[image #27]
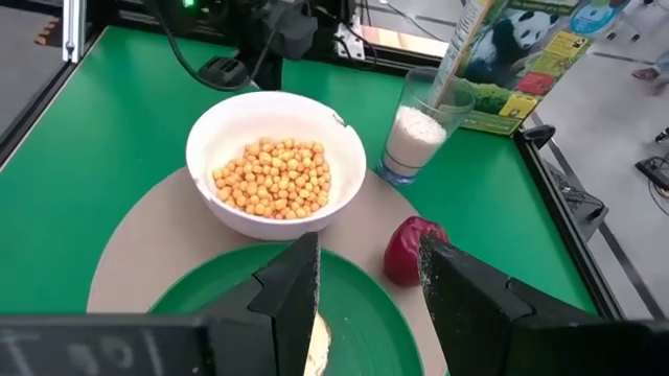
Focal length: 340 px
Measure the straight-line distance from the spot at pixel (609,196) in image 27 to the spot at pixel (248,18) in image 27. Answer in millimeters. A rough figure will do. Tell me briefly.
Straight line: 2472 millimetres.

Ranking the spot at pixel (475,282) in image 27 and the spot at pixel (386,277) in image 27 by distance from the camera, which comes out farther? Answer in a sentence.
The spot at pixel (386,277) in image 27 sits farther back.

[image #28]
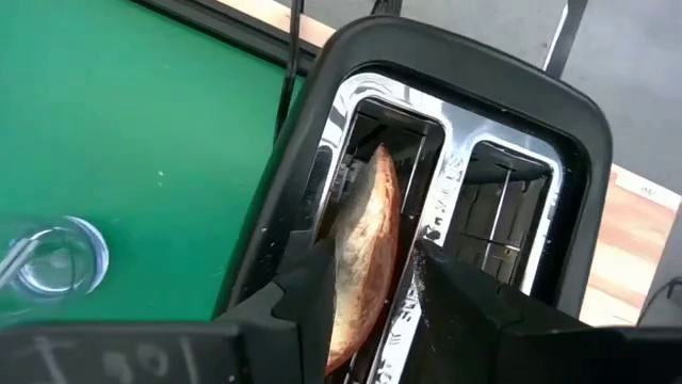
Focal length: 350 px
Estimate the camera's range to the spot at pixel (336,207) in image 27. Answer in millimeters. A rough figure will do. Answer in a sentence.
I'd estimate 325 millimetres.

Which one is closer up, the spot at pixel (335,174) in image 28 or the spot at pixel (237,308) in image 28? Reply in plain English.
The spot at pixel (237,308) in image 28, by the look of it.

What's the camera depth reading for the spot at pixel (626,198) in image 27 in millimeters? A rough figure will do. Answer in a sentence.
It's about 2098 millimetres away.

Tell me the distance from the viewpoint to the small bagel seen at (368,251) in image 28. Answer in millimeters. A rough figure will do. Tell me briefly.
Roughly 110 millimetres.

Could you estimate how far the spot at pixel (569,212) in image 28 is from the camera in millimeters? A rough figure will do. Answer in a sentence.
I'd say 114 millimetres.

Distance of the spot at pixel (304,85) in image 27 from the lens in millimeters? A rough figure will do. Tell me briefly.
Depth: 588 millimetres.

